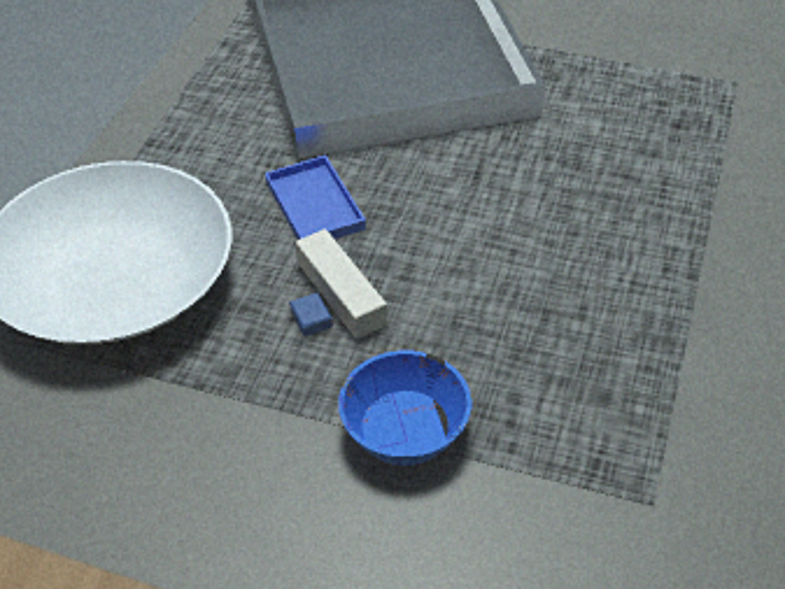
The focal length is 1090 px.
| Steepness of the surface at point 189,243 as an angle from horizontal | 31 degrees |
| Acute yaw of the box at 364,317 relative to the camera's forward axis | 30 degrees |
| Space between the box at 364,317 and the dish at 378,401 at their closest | 39 mm |
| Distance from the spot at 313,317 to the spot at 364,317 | 36 mm |
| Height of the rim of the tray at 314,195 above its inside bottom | 8 mm |
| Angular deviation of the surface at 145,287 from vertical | 90 degrees |
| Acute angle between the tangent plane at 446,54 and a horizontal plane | 0 degrees |
